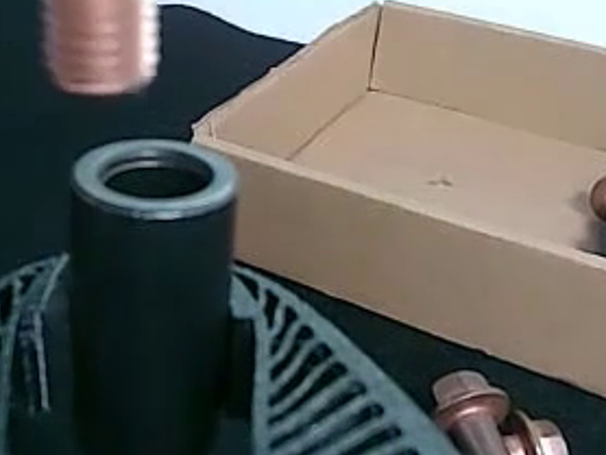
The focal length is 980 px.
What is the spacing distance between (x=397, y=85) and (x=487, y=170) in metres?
0.07

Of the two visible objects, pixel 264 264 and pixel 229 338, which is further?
pixel 264 264

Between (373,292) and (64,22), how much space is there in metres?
0.22

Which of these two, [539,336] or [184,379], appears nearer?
[184,379]

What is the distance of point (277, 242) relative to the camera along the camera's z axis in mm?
306

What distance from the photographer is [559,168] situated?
0.38 meters

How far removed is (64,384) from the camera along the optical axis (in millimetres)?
116

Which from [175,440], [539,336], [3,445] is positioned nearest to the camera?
[3,445]

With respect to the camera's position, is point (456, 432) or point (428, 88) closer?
point (456, 432)

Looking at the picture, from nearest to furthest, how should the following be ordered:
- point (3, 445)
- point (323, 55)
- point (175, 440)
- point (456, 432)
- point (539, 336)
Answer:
1. point (3, 445)
2. point (175, 440)
3. point (456, 432)
4. point (539, 336)
5. point (323, 55)

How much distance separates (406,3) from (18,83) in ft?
0.56

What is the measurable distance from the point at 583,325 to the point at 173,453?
0.586 ft

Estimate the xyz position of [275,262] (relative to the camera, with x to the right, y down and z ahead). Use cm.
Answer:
(-0.9, 1.1, 31.1)

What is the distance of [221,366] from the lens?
0.380 ft

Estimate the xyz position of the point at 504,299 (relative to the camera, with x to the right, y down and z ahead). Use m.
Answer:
(0.054, 0.019, 0.278)

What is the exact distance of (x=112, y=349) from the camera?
0.355 feet

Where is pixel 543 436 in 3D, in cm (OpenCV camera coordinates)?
(5.6, 4.9, 24.4)

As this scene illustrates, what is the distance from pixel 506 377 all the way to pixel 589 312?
0.03 m

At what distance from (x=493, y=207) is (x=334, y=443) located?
10.51 inches

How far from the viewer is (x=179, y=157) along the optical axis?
0.11 meters

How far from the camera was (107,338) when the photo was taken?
108 mm

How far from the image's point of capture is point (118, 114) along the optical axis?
0.40 metres

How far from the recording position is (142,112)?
0.41 meters
